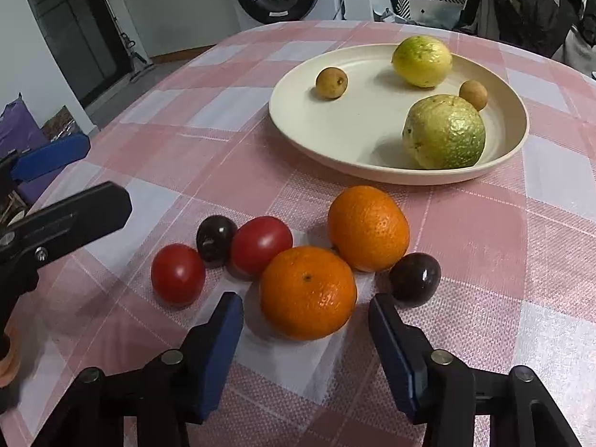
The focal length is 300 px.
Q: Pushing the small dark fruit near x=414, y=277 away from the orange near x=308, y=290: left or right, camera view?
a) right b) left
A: a
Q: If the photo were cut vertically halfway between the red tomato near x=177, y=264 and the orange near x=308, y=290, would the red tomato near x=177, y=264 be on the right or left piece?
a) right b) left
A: b
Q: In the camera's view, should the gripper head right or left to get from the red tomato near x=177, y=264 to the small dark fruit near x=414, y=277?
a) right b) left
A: a
